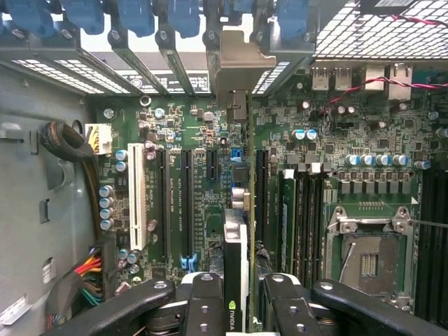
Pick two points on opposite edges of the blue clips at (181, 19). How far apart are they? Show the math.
True span ≈ 1.2 cm
Edges: (168, 19), (199, 19)
Apparent span = 199 - 168 = 31 px
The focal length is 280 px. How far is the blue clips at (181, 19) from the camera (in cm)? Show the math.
Depth = focal length · true span / apparent span = 280 · 1.2 / 31 = 10.8 cm
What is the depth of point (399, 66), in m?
0.197
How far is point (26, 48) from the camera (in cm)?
11.7
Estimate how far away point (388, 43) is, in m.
0.160
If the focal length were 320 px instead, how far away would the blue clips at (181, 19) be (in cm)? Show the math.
Depth = focal length · true span / apparent span = 320 · 1.2 / 31 = 12.4 cm
